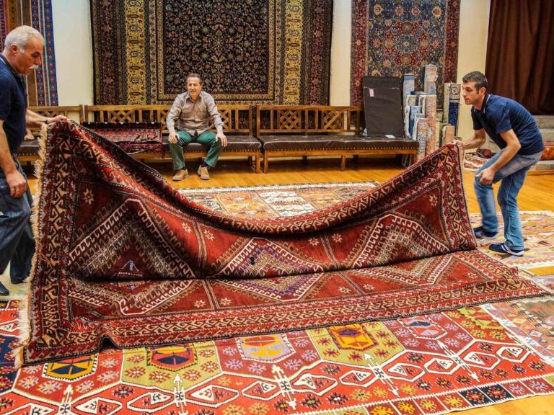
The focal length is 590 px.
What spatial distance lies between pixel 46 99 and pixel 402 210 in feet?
16.3

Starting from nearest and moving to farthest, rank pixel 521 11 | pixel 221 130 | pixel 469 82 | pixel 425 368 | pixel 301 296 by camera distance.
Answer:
pixel 425 368 → pixel 301 296 → pixel 469 82 → pixel 221 130 → pixel 521 11

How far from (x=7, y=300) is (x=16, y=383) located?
0.95 metres

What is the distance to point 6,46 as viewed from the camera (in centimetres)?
312

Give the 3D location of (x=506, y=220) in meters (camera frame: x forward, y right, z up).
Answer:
(4.26, 1.68, -0.10)

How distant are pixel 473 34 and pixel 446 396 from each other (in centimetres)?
707

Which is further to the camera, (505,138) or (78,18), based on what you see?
(78,18)

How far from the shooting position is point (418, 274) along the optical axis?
11.7 feet

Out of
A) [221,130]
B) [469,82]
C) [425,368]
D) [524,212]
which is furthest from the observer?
[221,130]

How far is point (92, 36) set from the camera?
6.99 m

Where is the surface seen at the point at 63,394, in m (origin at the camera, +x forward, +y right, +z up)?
(2.43, -0.86, -0.76)

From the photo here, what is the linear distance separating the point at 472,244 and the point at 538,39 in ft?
20.0

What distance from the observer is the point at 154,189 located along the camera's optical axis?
350 cm

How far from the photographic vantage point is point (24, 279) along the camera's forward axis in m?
3.58

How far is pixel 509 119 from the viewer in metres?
4.09

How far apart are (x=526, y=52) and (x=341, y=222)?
6.39m

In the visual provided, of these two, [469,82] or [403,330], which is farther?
[469,82]

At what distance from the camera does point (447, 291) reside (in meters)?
3.40

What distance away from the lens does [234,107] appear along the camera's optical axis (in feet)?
24.7

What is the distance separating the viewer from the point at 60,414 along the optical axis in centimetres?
229

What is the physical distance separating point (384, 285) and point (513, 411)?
1167 millimetres

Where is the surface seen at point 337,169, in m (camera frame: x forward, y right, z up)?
(7.64, 0.78, 0.49)

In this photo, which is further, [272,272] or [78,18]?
[78,18]
